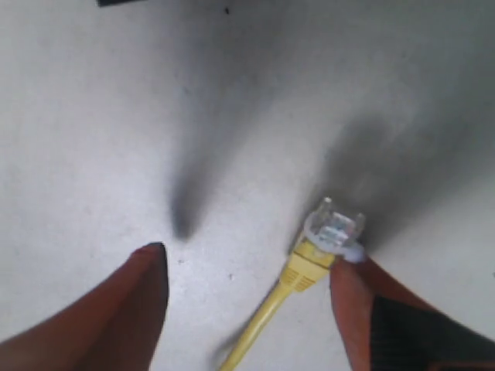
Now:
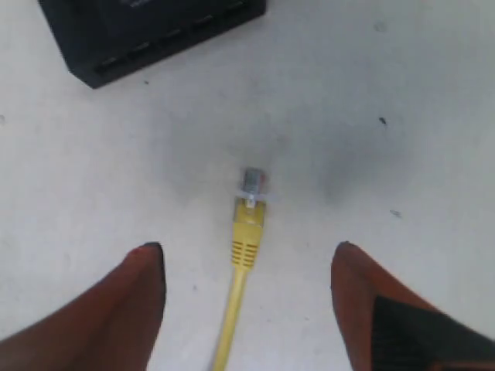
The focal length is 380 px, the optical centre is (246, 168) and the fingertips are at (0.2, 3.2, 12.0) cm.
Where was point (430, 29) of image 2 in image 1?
out of view
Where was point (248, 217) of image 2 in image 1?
[315, 257]
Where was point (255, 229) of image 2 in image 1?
[319, 270]
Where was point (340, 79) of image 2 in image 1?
out of view
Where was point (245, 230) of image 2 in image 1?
[306, 267]
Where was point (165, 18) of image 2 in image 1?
out of view
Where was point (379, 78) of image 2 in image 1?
out of view
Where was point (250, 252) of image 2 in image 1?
[304, 282]
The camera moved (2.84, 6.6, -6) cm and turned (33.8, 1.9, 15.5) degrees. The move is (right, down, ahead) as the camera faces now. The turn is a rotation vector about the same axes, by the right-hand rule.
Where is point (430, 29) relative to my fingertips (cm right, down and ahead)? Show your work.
Match in image 1: out of view, so can't triangulate
Depth by eye ≈ 16.6 cm
Right of the camera ≈ 7.9 cm
Down from the camera ≈ -6.0 cm
Offset = (right, down, depth) - fingertips = (7.9, -6.0, 16.6) - (0.2, 3.2, 12.0) = (7.7, -9.2, 4.6) cm
Is that point where the fingertips would close? no
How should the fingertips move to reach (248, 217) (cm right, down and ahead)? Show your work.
Match in image 1: (315, 257)
Lens distortion: small
With the camera's turn undone = (315, 257) rotated by (-33.8, -1.9, -15.5) degrees = (394, 534)
Shift in y = 534 - 217 = 317 px
Pixels from centre = 534 - 168 = 366 px
Depth = (focal length * move down - pixels from centre * move ahead) / shift = (380 * 6.6 - 366 * (-6)) / 317 = (2508 - (-2196)) / 317 = 4704 / 317 = 14.8 cm
Right of the camera = (x - centre x) * depth / focal length = (248 - 246) * 14.8 / 380 = 0.1 cm
Down from the camera = (y - centre y) * depth / focal length = (217 - 168) * 14.8 / 380 = 1.9 cm
Offset = (right, down, depth) - fingertips = (0.1, 1.9, 14.8) - (0.2, 3.2, 12.0) = (-0.1, -1.3, 2.8) cm
Is that point where the fingertips would close? no
